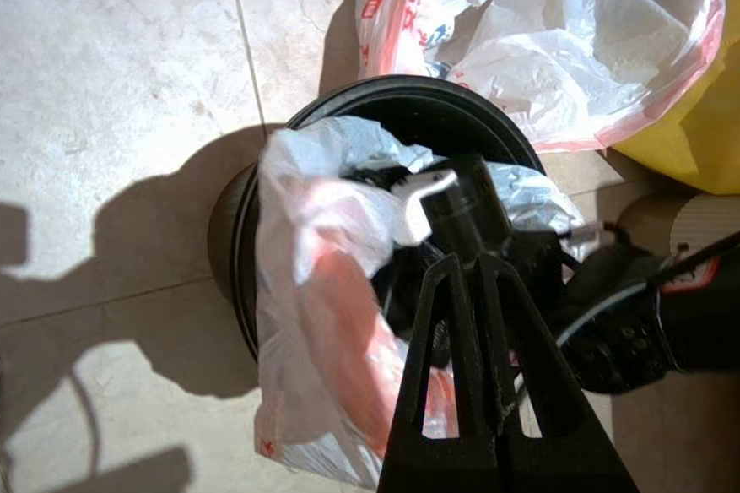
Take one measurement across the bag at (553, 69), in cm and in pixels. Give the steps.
Real size ≈ 29.2 cm
Opposite edges: (361, 69), (705, 69)
Size in pixels = 705 − 361 = 344 px
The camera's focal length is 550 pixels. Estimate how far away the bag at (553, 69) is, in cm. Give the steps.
Distance = focal length × real size ÷ size in pixels = 550 × 29.2 ÷ 344 = 46.7 cm
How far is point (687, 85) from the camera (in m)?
0.460
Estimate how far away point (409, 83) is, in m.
0.364
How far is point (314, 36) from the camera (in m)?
0.582
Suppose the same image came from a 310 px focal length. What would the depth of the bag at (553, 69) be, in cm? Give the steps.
Distance = focal length × real size ÷ size in pixels = 310 × 29.2 ÷ 344 = 26.3 cm
